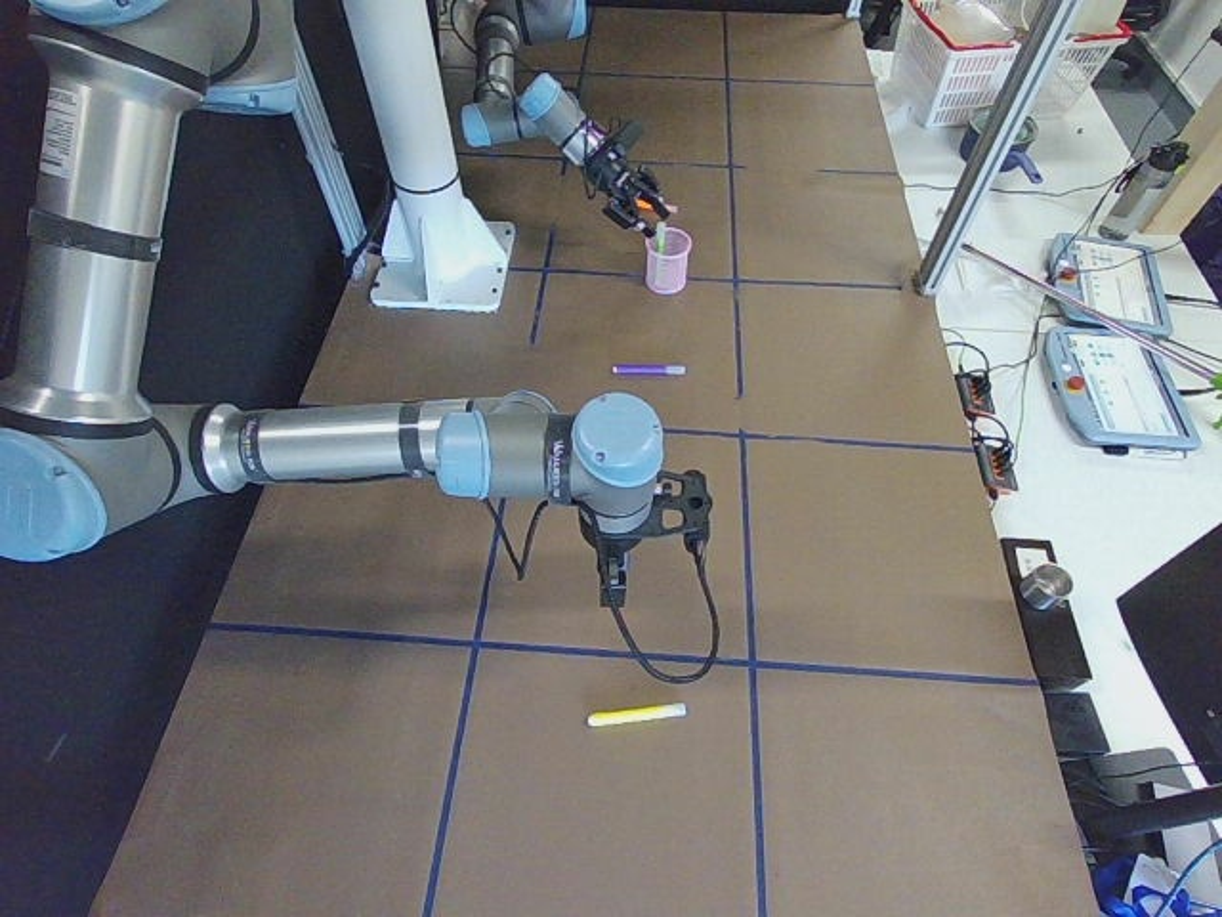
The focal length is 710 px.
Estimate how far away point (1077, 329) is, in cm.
150.0
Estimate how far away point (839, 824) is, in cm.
89.0
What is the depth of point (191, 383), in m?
1.101
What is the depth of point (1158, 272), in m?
1.615
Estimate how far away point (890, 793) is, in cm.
91.0
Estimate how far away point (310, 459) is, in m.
0.720
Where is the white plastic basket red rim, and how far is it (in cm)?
(953, 60), 180.4 cm
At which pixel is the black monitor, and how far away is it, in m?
(1175, 614), 0.905 m
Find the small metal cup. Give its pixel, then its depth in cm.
(1047, 585), 109.1 cm
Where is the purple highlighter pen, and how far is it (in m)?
(617, 369), 1.321 m
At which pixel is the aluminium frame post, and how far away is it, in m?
(1014, 98), 1.100 m
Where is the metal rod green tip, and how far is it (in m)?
(1129, 331), 1.466 m
